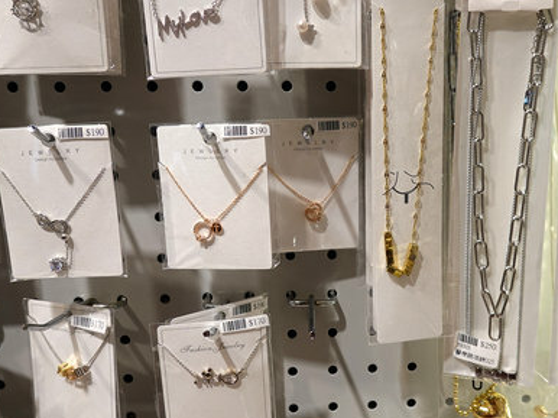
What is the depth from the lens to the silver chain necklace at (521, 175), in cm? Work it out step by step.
Edge pixels: (483, 13), (487, 336)
Real size across the view ≈ 18.0 cm
Size in the image = √((487 - 483)² + (336 - 13)²) = 323 px
Focal length ≈ 580 px
Distance = focal length × real size / size in the image = 580 × 18.0 / 323 = 32.3 cm
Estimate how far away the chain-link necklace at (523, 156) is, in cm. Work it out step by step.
Edge pixels: (485, 17), (485, 308)
Real size across the view ≈ 16.2 cm
Size in the image = 308 - 17 = 291 px
Distance = focal length × real size / size in the image = 580 × 16.2 / 291 = 32.3 cm
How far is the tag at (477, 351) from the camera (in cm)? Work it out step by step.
Edge pixels: (454, 343), (501, 355)
Real size across the view ≈ 2.8 cm
Size in the image = √((501 - 454)² + (355 - 343)²) = 49 px
Distance = focal length × real size / size in the image = 580 × 2.8 / 49 = 33.1 cm
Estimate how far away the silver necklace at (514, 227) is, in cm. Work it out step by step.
Edge pixels: (486, 14), (472, 366)
Real size across the view ≈ 19.6 cm
Size in the image = √((486 - 472)² + (366 - 14)²) = 352 px
Distance = focal length × real size / size in the image = 580 × 19.6 / 352 = 32.3 cm
